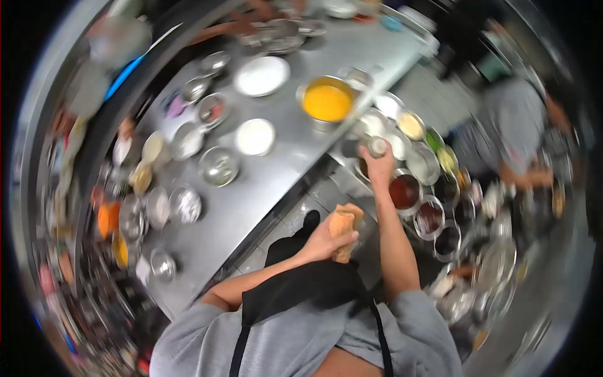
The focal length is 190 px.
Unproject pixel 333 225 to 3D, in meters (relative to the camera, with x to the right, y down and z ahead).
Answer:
(0.056, 0.065, 0.386)

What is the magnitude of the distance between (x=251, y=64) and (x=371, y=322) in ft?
3.256

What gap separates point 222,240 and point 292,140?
0.491m

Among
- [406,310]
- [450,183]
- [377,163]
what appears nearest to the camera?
[406,310]

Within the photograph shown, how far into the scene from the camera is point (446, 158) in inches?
27.01

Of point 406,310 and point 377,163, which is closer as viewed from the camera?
point 406,310

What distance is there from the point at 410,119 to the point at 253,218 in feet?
2.480

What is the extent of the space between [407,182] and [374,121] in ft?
1.031

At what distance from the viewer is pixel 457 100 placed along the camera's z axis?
5.160 feet

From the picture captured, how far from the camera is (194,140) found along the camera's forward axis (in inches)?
27.30

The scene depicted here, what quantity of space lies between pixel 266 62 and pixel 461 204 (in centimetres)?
115.6

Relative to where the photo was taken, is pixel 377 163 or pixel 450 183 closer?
pixel 377 163

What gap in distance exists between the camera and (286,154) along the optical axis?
758 millimetres

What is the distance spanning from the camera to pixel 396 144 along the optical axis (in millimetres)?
725

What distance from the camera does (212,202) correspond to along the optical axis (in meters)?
0.721

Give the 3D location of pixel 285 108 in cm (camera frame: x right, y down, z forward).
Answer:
(-8.6, -35.2, 75.2)

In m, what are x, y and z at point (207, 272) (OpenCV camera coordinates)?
(-0.428, 0.347, 0.709)

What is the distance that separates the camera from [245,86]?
28.11 inches

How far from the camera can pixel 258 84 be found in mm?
711

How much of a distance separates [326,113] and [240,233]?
0.551 meters

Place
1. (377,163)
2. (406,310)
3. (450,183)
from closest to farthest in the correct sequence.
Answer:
(406,310) → (377,163) → (450,183)

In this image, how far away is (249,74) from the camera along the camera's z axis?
724mm

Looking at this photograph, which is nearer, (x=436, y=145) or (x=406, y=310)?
(x=406, y=310)
